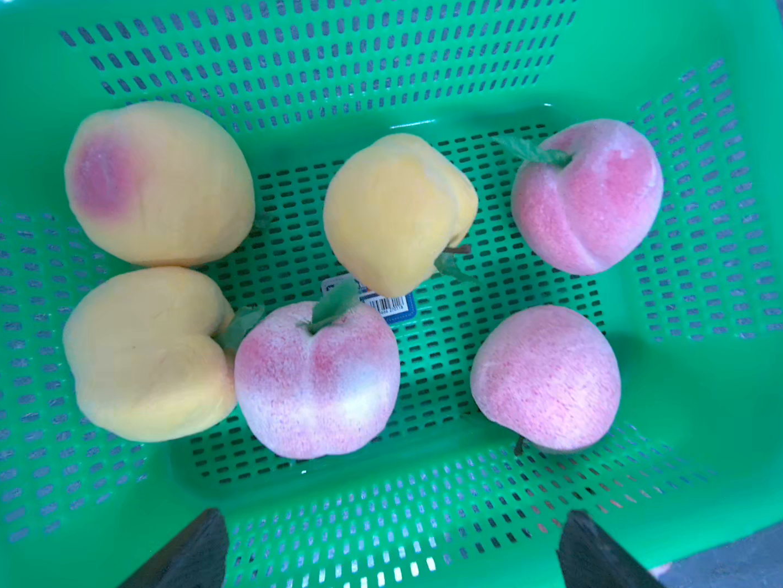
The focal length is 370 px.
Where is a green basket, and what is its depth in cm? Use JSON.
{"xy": [392, 547], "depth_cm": 16.7}
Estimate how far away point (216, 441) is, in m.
0.22
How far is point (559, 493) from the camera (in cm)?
17.8
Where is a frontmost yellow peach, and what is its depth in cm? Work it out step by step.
Position in the image: (399, 204)
Endpoints: (346, 267), (443, 156)
Size in pixels = √((443 − 346)² + (267 − 156)²) = 147 px
Physical size ≈ 6.7 cm
Depth = focal length × physical size / size in pixels = 370 × 6.7 / 147 = 16.9 cm
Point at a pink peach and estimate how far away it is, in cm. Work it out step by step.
Position in the image: (315, 383)
Endpoints: (236, 388), (400, 369)
Size in pixels = √((400 − 236)² + (388 − 369)²) = 165 px
Physical size ≈ 7.2 cm
Depth = focal length × physical size / size in pixels = 370 × 7.2 / 165 = 16.1 cm
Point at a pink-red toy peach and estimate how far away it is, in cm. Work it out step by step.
Position in the image: (543, 366)
Endpoints: (519, 434), (583, 316)
Size in pixels = √((583 − 519)² + (434 − 316)²) = 134 px
Physical size ≈ 6.4 cm
Depth = focal length × physical size / size in pixels = 370 × 6.4 / 134 = 17.7 cm
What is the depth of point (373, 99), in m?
0.21
